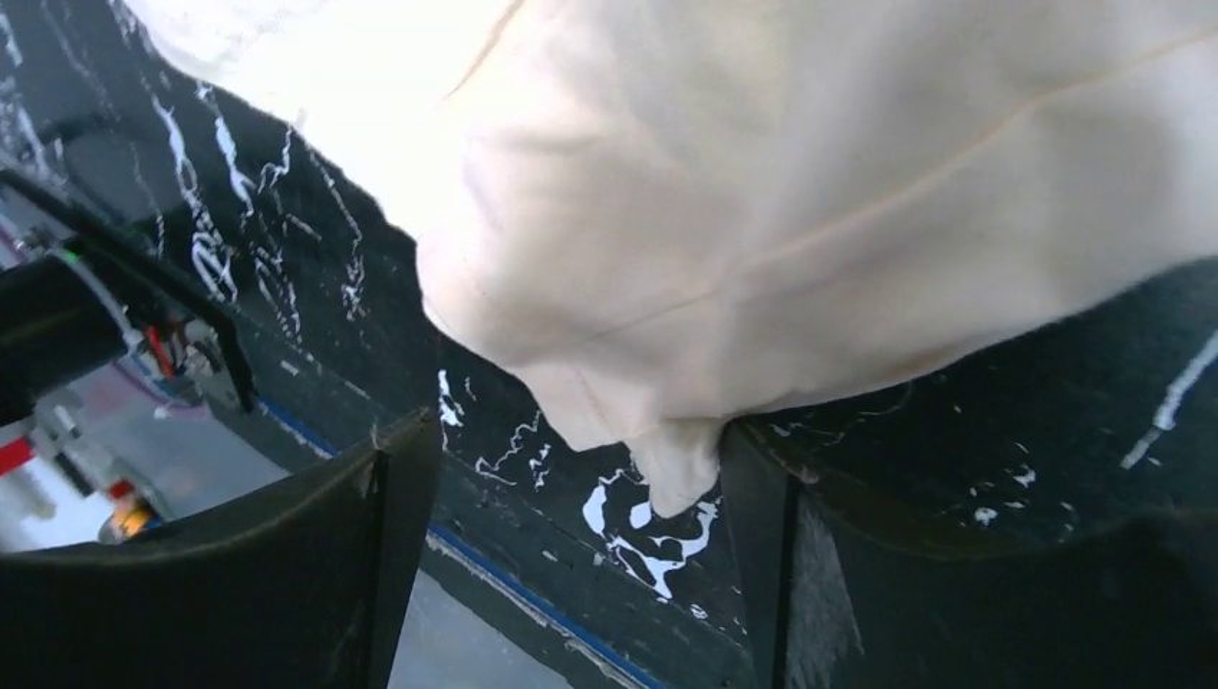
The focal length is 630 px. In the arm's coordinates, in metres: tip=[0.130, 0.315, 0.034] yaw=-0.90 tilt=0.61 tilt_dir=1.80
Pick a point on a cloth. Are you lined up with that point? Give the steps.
Cloth: pixel (750, 201)
Going straight down, the gripper lands at: (608, 392)
Error right in the image ≈ 0.030 m
Error up in the image ≈ 0.058 m
Image right, in the arm's axes = (cos(yaw), sin(yaw)) = (cos(-0.90), sin(-0.90)) = (0.622, -0.783)
Image up, in the arm's axes = (-sin(yaw), cos(yaw)) = (0.783, 0.622)
Move = error right × image right + error up × image up = 0.030 × (0.622, -0.783) + 0.058 × (0.783, 0.622) = (0.064, 0.013) m
Target = tip + move = (0.130, 0.315) + (0.064, 0.013) = (0.194, 0.328) m
Length of the move = √(0.064² + 0.013²) = 0.065 m
Lined up (within 0.02 m)? 0.065 ≥ 0.02, so no
